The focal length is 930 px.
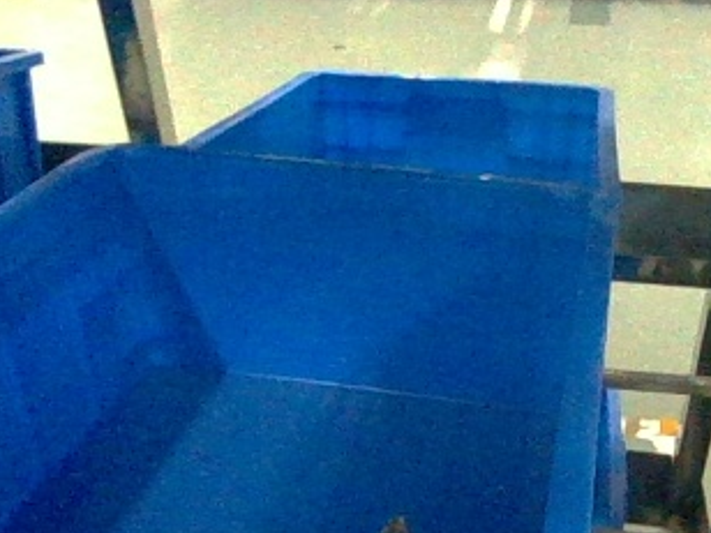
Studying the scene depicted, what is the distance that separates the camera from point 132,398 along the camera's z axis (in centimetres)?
64.2

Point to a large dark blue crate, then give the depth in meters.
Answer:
(183, 506), 0.549 meters

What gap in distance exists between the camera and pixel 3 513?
0.530 metres

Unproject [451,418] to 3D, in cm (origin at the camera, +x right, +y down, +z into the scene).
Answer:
(6.3, 10.2, 60.5)

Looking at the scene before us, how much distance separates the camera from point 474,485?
550 millimetres

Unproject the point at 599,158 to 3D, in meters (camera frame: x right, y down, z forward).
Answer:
(0.191, -0.085, 0.718)

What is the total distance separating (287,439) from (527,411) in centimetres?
15.9

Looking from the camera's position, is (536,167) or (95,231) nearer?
(95,231)

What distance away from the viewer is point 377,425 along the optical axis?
1.987 ft

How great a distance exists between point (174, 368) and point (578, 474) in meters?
0.413

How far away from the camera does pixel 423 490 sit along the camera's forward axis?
550 millimetres

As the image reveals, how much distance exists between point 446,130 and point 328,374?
0.444m

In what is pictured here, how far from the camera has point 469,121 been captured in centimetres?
100.5

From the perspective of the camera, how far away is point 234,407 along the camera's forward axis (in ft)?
2.069

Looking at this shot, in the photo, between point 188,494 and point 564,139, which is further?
point 564,139

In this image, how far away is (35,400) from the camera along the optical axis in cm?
55.1

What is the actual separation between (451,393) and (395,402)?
3.8 cm
